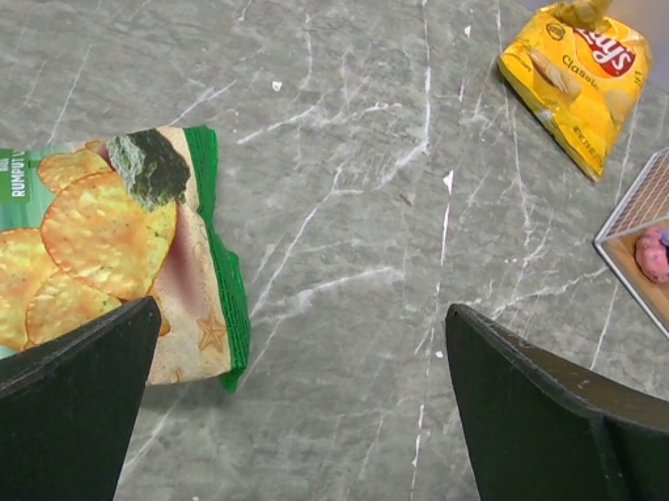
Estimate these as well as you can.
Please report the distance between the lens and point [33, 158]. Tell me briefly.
Its depth is about 25.2 cm.
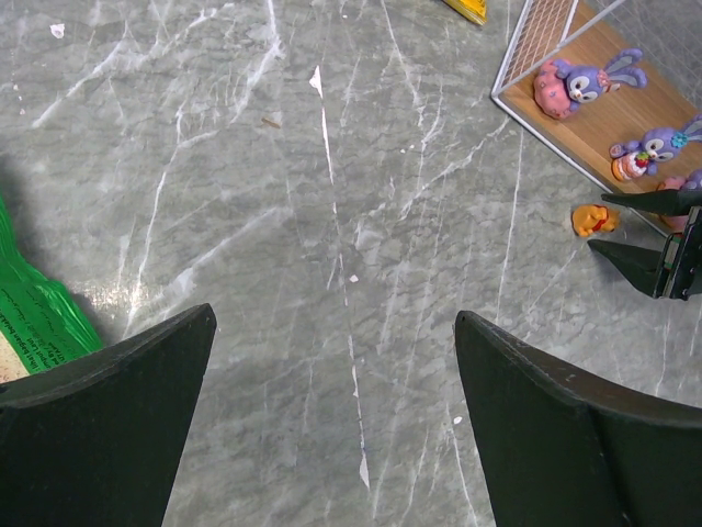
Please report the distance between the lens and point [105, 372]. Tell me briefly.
Its depth is about 8.7 cm.
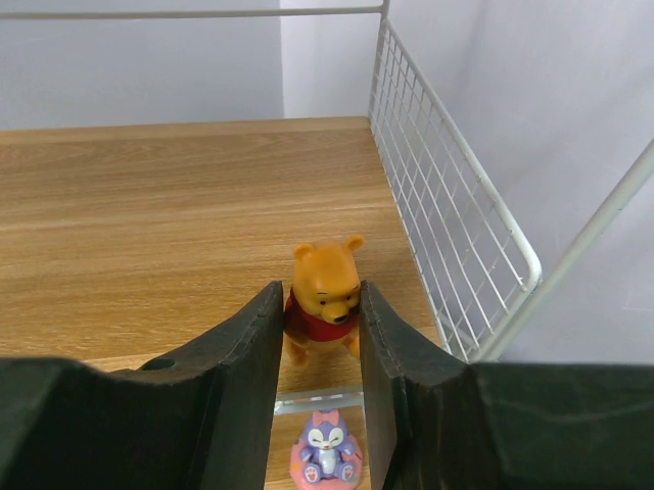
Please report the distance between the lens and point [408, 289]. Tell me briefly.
Its depth is about 19.0 cm.
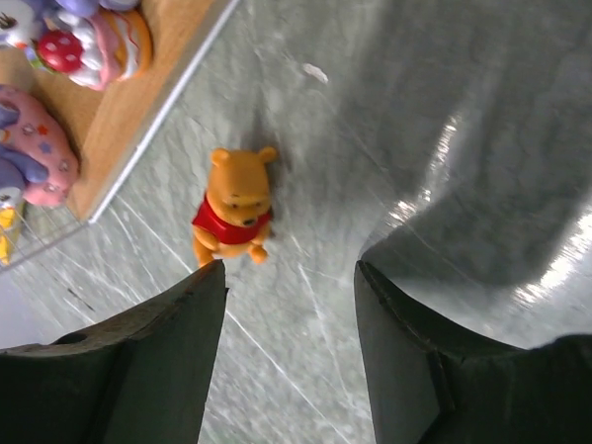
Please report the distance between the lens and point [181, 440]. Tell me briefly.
Its depth is about 9.6 cm.
